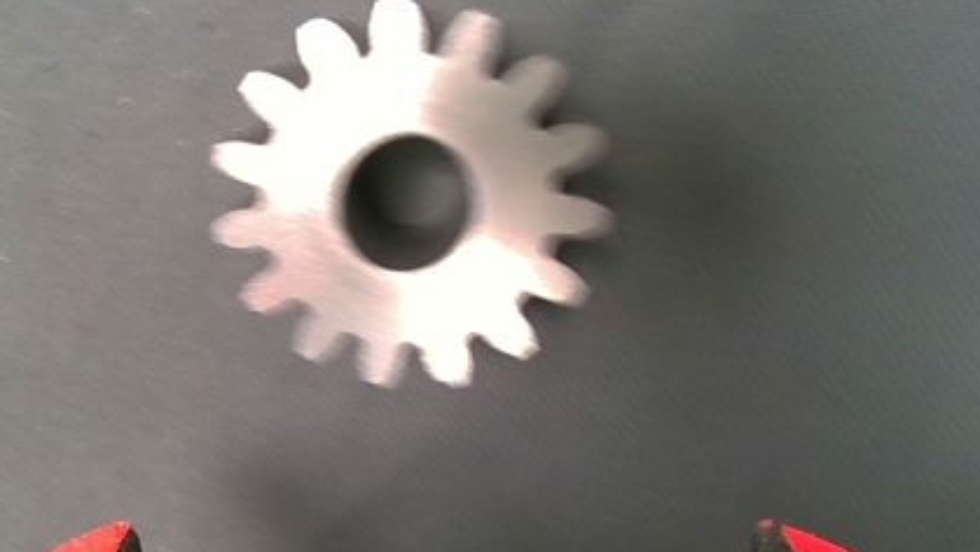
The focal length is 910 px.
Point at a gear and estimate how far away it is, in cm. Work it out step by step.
Pixel: (398, 92)
Edge pixels: (411, 1), (411, 345)
Apparent span = 345 - 1 = 344 px
Actual span ≈ 4.2 cm
Depth = focal length · actual span / apparent span = 910 · 4.2 / 344 = 11.1 cm
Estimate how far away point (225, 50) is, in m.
0.11
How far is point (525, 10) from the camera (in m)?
0.11
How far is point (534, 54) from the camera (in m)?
0.11
